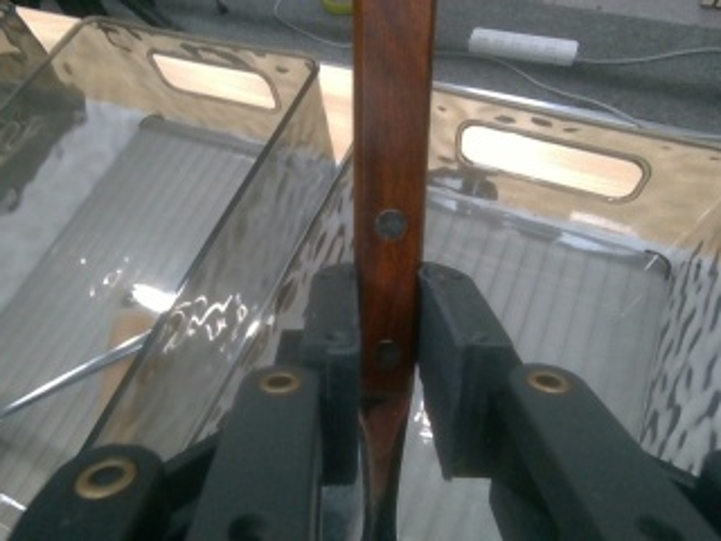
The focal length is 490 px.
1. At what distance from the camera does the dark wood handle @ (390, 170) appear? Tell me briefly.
From the viewpoint of this photo, the dark wood handle @ (390, 170) is 8.4 centimeters away.
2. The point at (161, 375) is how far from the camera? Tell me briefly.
The point at (161, 375) sits 18.9 centimeters from the camera.
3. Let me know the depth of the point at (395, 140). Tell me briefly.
From the lens, the point at (395, 140) is about 8.3 centimeters away.
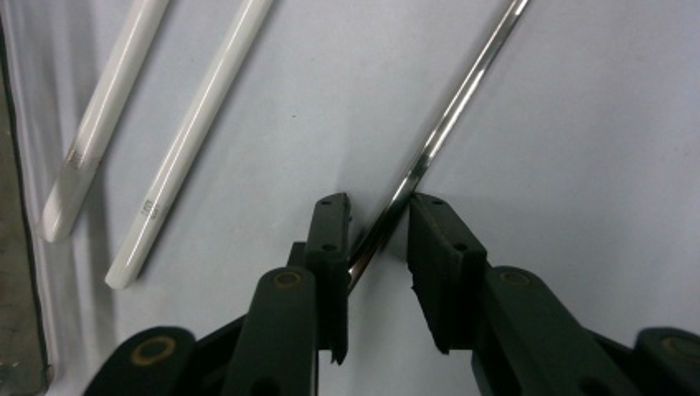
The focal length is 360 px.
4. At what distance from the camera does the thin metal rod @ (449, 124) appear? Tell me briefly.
From the viewpoint of this photo, the thin metal rod @ (449, 124) is 10.0 centimeters away.
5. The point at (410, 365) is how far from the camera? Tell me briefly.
The point at (410, 365) sits 12.0 centimeters from the camera.
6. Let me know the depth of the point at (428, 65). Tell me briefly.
From the lens, the point at (428, 65) is about 9.7 centimeters away.
